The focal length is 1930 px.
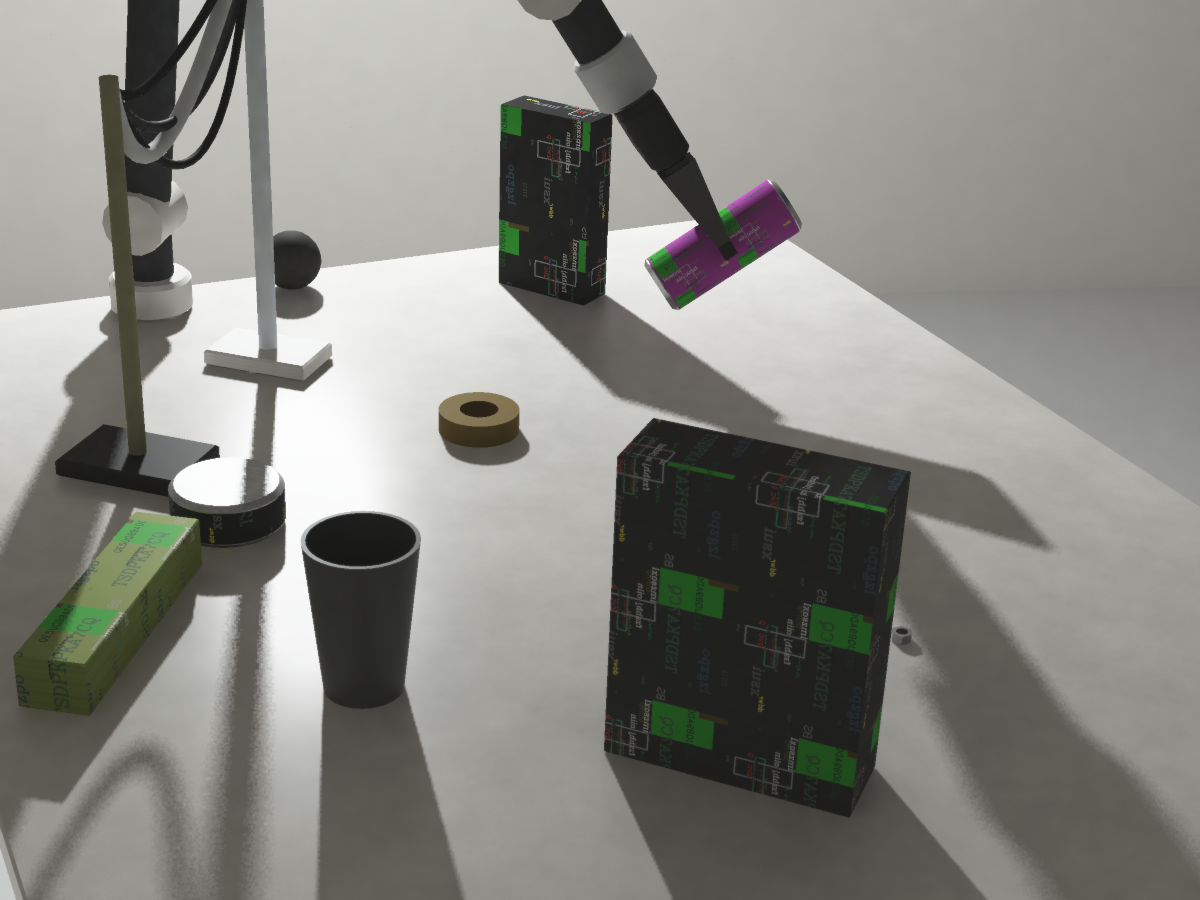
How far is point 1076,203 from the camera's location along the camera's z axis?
4.431m

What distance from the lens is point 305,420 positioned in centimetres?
160.2

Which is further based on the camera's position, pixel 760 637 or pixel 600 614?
pixel 600 614

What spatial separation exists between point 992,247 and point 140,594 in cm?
344.8

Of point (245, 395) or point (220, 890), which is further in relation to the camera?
point (245, 395)

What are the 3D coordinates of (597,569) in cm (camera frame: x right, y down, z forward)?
(-0.2, 8.7, 139.8)

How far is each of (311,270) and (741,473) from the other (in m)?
0.848

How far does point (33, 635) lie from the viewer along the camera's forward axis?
4.001 ft

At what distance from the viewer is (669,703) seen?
116.1 centimetres

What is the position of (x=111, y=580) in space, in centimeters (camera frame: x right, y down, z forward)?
(-32.5, 8.7, 128.4)

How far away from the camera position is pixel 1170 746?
1223 mm

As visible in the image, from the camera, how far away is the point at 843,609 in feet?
3.566

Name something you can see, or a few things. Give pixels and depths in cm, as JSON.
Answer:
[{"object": "box", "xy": [752, 612], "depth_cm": 111.1}, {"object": "nut", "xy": [901, 635], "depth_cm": 131.8}]

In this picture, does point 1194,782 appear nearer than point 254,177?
Yes

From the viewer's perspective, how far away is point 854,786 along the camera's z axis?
1.136 metres

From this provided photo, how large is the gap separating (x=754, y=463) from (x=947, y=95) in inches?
131.29

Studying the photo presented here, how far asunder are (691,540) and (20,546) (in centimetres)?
55.4

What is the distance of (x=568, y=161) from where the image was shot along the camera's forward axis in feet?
5.896
